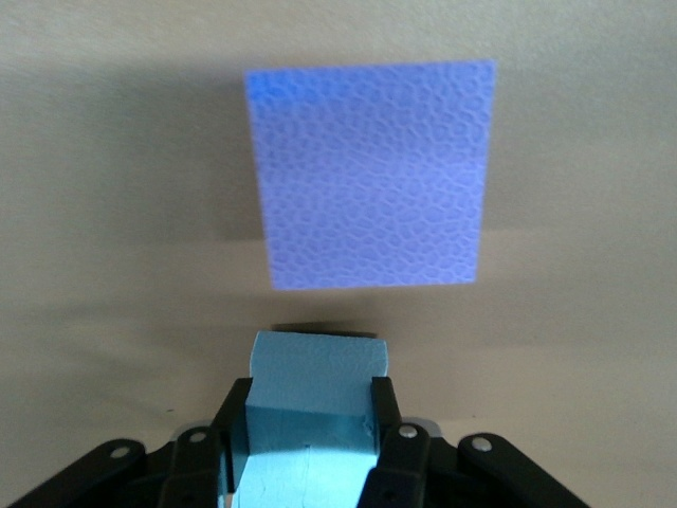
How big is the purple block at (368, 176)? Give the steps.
Actual size ≈ 8.7 cm
Edge pixels: (258, 181), (484, 171)
Size in pixels = sqrt((484 - 258)^2 + (181 - 171)^2) = 226 px
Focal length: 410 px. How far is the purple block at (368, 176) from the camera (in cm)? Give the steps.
Distance = focal length * actual size / size in pixels = 410 * 8.7 / 226 = 15.8 cm
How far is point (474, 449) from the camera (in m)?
0.11
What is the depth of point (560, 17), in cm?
14.2
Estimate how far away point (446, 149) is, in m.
0.15
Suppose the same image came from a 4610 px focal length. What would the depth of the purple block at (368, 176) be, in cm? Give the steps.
Distance = focal length * actual size / size in pixels = 4610 * 8.7 / 226 = 177.5 cm
